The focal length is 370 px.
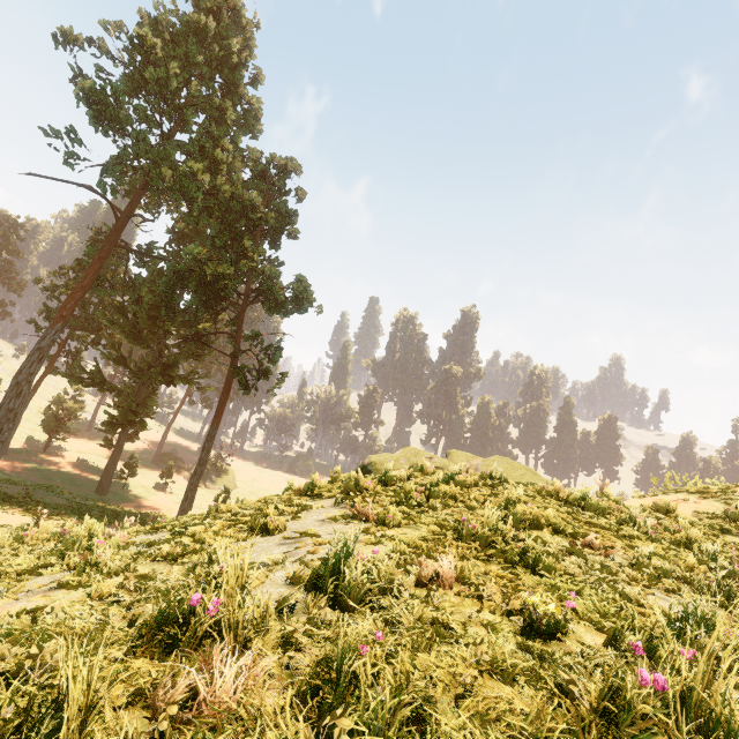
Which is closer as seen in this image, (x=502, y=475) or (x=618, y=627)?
(x=618, y=627)

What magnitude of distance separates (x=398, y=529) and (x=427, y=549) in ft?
3.75

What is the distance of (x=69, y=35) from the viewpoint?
80.6 ft

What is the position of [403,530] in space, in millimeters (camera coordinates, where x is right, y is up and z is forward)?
(458, -2168, 4973)

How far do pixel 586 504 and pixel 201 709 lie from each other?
26.8 feet

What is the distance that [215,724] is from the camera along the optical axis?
1.32 m

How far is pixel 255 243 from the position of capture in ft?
96.9

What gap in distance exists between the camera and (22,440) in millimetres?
47812

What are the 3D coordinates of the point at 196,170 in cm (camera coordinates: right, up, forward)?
(-1125, 1298, 2408)

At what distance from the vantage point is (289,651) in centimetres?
186

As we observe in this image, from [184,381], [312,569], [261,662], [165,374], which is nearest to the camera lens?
[261,662]

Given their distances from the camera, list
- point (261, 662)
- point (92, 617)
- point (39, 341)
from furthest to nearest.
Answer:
point (39, 341) → point (92, 617) → point (261, 662)

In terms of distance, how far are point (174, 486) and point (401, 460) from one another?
152 ft

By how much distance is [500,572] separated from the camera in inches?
142

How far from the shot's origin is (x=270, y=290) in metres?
27.3

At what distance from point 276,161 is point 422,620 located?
110 ft

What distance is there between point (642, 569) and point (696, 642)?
2.65 metres

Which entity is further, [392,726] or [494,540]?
[494,540]

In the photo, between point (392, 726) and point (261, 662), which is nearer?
point (392, 726)

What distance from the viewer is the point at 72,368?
39406mm

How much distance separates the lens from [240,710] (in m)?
1.32

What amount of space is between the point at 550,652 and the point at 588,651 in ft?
0.79

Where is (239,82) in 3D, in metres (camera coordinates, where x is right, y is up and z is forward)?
(-10.42, 23.02, 29.64)
